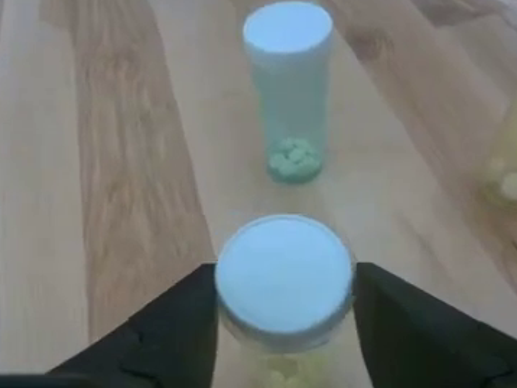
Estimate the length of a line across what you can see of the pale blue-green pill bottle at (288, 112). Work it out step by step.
True span: about 6.5 cm
Edge pixels: (288, 2), (288, 182)
Span in pixels = 182 - 2 = 180 px
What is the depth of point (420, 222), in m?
0.164
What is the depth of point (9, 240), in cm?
18.0
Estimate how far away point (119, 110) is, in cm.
21.8
